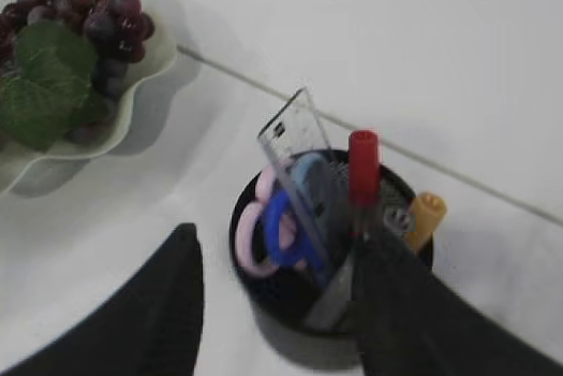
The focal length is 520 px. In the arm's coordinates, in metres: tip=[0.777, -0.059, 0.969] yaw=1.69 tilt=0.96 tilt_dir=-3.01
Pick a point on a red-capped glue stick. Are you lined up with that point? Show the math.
Red-capped glue stick: pixel (361, 167)
Where the gripper would land, going straight down: (277, 318)
Gap right in the picture: about 0.033 m
Gap up in the picture: about 0.048 m
Picture right, in the arm's axes = (cos(yaw), sin(yaw)) = (cos(1.69), sin(1.69)) = (-0.119, 0.993)
Picture up, in the arm's axes = (-sin(yaw), cos(yaw)) = (-0.993, -0.119)
Move = gap right * picture right + gap up * picture up = 0.033 * (-0.119, 0.993) + 0.048 * (-0.993, -0.119) = (-0.052, 0.027) m
New position = tip + move = (0.777, -0.059) + (-0.052, 0.027) = (0.725, -0.032) m
Distance to move = sqrt((-0.052)^2 + 0.027^2) = 0.059 m
Lined up (within 0.02 m)? 0.059 >= 0.02, so no
